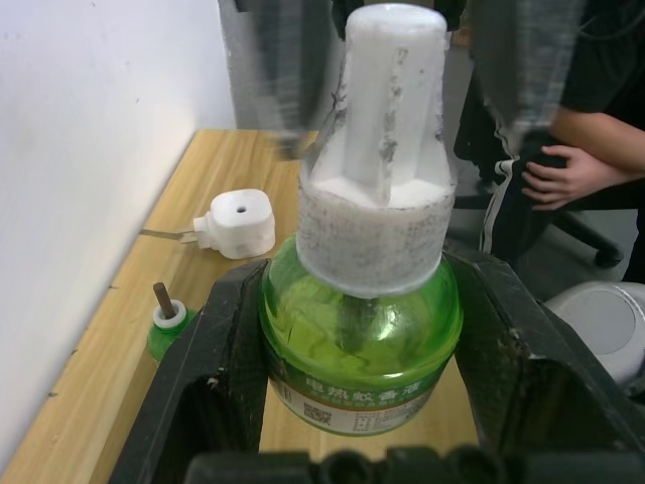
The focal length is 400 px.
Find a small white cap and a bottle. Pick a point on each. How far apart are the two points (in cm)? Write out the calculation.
Small white cap: pixel (238, 227), depth ≈ 32.7 cm
Bottle: pixel (361, 317), depth ≈ 6.6 cm
Offset across the image ≈ 8.1 cm
Depth offset = 32.7 − 6.6 = 26.1 cm
Straight-line distance = √(offset across the image² + depth offset²) = √(8.1² + 26.1²) = 27.3 cm
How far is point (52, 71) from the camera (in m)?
0.267
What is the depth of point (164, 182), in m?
0.435
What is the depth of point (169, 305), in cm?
24.5
